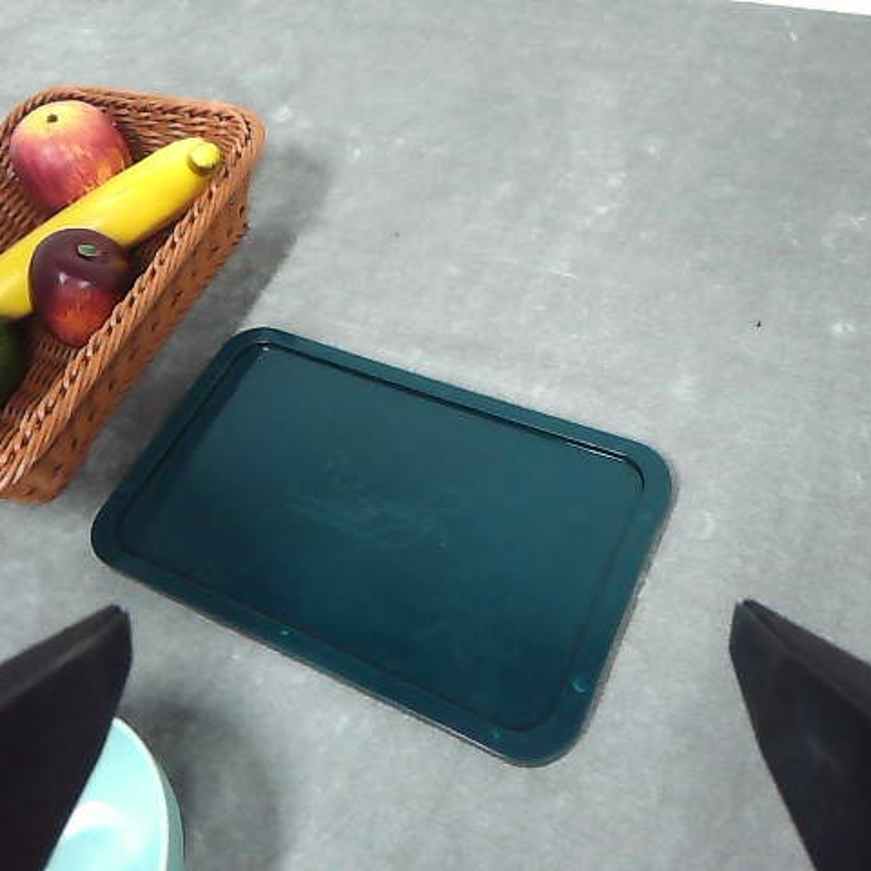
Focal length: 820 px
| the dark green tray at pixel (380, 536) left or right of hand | Left |
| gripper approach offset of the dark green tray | 25 centimetres |
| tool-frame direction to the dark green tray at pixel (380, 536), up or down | Down |
